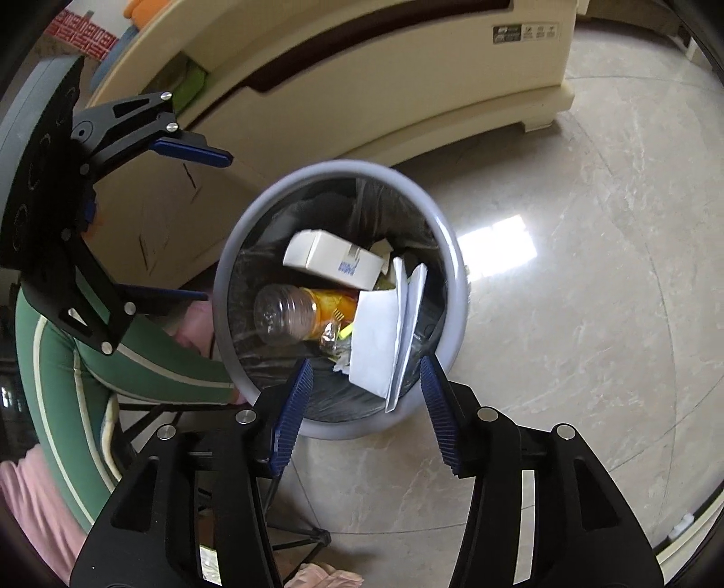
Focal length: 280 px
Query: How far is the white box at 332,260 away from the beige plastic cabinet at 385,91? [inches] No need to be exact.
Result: 9 inches
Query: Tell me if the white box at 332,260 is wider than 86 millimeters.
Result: no
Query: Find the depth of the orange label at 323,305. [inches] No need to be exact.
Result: 12 inches
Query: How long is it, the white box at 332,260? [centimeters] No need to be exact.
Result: 10 centimeters
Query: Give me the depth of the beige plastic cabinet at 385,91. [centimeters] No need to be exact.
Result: 27 centimeters
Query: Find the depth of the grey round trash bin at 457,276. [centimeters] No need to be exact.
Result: 17 centimeters
